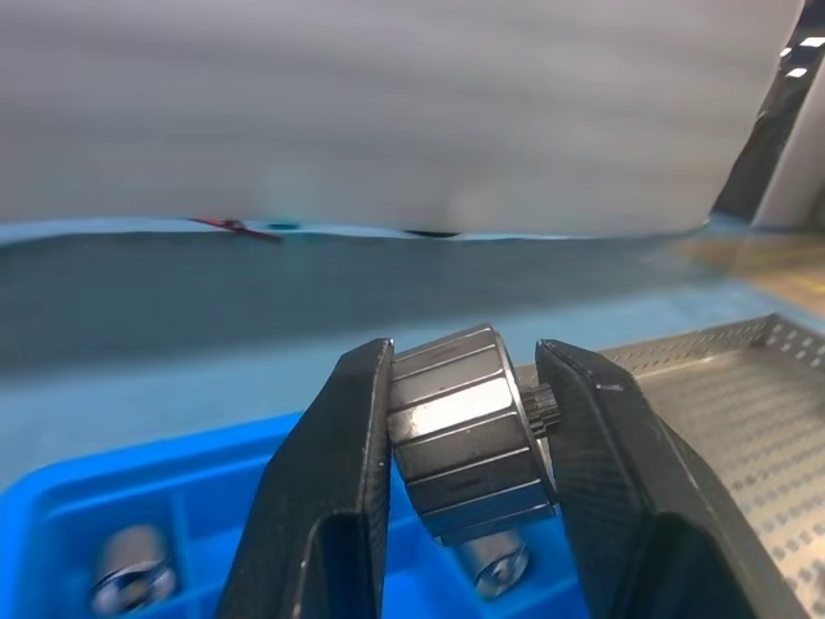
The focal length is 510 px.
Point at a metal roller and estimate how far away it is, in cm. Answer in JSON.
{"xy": [473, 464], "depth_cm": 8.2}
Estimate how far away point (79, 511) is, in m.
0.206
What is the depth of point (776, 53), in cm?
76.0
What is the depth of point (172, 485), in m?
0.227
